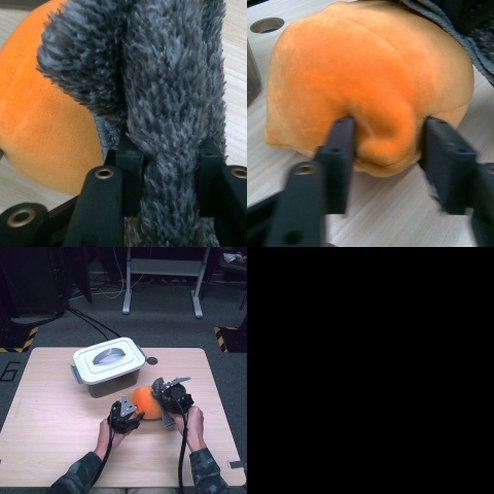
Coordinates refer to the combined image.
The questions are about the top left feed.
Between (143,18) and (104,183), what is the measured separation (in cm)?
5.0

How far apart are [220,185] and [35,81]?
83 mm

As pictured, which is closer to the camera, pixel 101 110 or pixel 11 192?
pixel 101 110

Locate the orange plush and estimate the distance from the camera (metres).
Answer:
(31, 119), 0.097 metres

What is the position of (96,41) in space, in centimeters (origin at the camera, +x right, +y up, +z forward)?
(-0.8, 2.4, 6.6)

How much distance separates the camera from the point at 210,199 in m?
0.075

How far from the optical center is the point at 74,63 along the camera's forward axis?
67mm

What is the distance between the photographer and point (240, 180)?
6.5 cm

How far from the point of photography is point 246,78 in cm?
21.9

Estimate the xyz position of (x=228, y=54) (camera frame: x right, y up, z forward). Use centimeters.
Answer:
(11.2, 7.4, 22.9)

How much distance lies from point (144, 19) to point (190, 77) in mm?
23

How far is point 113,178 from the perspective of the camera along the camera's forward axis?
69mm

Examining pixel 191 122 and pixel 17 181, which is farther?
pixel 17 181

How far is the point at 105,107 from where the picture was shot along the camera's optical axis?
8.3cm

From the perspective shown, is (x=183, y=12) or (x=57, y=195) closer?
(x=183, y=12)

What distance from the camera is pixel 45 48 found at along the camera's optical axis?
0.216ft

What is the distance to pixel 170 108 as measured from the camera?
0.231ft
